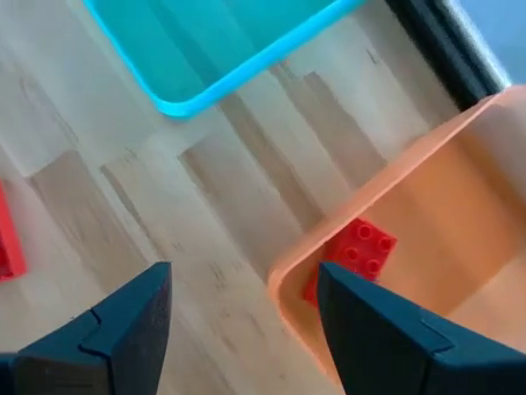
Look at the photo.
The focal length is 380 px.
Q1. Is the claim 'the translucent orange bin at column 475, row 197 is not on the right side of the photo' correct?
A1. no

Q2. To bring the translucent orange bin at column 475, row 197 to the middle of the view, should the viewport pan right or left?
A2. right

